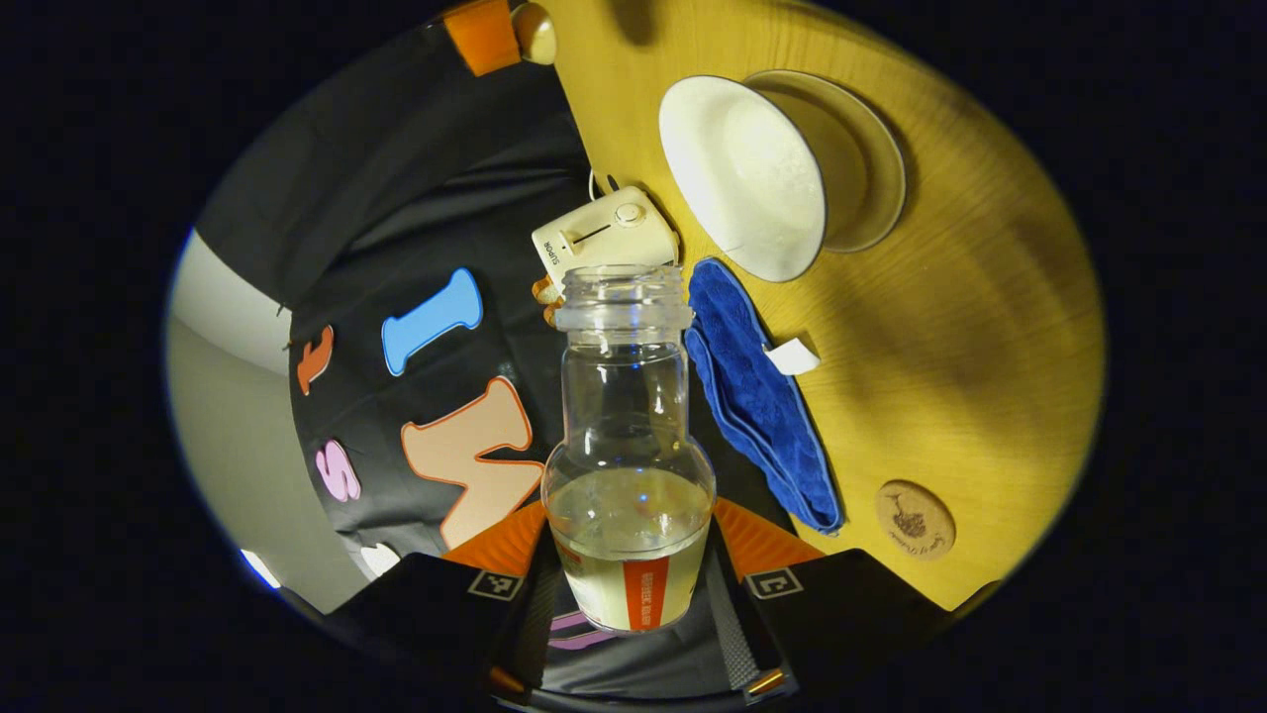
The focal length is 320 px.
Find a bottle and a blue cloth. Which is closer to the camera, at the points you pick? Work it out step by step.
Bottle: pixel (627, 483), depth ~ 8.8 cm
Blue cloth: pixel (754, 394), depth ~ 30.9 cm
Compare the depths: 8.8 < 30.9
Closer: bottle
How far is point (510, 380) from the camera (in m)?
0.51
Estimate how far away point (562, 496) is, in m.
0.09
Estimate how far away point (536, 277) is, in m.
0.51
